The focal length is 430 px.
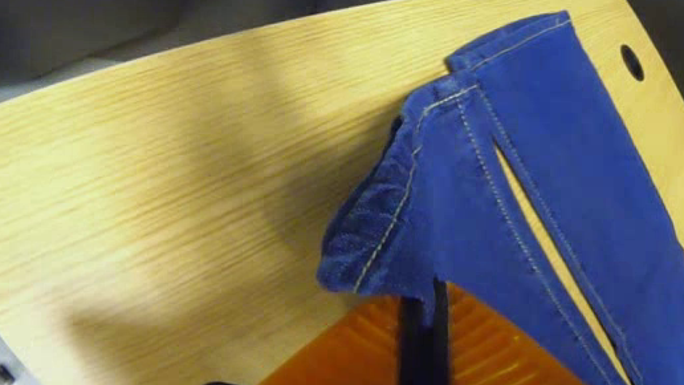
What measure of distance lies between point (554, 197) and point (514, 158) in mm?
51

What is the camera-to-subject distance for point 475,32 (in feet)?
0.940

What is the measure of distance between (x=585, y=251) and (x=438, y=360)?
248mm

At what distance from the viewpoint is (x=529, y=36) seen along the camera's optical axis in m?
0.313

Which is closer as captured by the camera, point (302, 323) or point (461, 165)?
point (302, 323)

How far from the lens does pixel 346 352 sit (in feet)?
0.341

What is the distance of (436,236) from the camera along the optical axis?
0.229 metres

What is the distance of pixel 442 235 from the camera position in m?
0.231

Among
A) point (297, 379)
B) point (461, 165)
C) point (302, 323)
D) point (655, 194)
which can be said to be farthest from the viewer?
point (655, 194)

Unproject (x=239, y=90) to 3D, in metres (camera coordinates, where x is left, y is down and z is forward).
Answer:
(0.050, -0.051, 0.190)

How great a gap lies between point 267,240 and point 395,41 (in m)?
0.158

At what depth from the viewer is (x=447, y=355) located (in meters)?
0.100

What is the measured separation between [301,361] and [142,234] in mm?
94

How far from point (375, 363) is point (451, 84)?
0.695ft

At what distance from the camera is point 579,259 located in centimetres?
28.2

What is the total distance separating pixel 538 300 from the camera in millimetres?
252

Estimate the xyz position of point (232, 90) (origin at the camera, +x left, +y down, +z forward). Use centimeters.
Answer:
(5.2, -5.1, 18.9)

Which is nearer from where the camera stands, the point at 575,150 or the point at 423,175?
the point at 423,175

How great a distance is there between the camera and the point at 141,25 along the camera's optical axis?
74.7 centimetres

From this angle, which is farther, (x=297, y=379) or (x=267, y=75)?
(x=267, y=75)

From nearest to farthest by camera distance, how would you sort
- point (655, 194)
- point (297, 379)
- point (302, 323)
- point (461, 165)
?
point (297, 379), point (302, 323), point (461, 165), point (655, 194)

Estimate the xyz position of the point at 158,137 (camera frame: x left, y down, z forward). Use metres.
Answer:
(0.079, -0.022, 0.168)

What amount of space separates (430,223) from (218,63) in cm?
14.3
